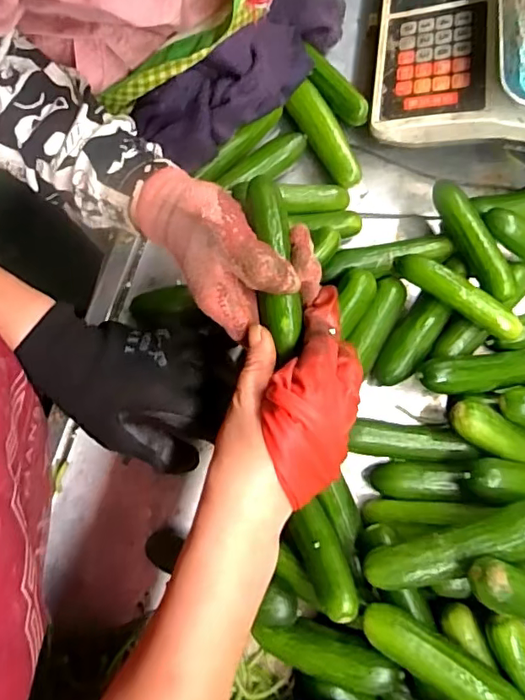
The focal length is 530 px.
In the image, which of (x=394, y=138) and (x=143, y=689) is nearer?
(x=143, y=689)

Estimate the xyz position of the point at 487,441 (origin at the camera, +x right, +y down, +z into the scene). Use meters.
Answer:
(0.170, 0.061, 0.430)

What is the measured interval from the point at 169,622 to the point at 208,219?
0.708 ft

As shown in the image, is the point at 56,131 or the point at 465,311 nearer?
the point at 56,131

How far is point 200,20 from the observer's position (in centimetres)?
35.5

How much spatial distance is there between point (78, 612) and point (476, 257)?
1.394ft

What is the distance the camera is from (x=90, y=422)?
14.14 inches

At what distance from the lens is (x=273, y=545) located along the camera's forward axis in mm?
320

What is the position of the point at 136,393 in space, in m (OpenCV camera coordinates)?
(-0.081, 0.022, 0.350)

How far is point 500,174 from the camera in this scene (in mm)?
504

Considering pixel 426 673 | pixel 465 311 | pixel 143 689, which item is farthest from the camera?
pixel 465 311

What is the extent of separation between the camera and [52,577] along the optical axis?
45.8 cm

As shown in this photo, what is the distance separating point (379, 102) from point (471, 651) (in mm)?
436

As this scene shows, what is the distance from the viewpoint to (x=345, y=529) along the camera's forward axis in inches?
17.38

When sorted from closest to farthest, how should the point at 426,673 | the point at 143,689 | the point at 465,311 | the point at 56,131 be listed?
the point at 143,689, the point at 56,131, the point at 426,673, the point at 465,311

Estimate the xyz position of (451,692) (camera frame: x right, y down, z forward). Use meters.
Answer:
(0.115, 0.202, 0.380)

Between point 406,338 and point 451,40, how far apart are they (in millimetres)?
286

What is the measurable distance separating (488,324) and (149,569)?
33.4cm

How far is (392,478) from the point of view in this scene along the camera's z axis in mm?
455

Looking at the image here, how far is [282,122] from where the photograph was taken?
1.657 feet

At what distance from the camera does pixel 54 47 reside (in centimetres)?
37.8

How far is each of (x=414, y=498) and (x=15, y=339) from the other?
319mm

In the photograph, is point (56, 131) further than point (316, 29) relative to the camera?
No
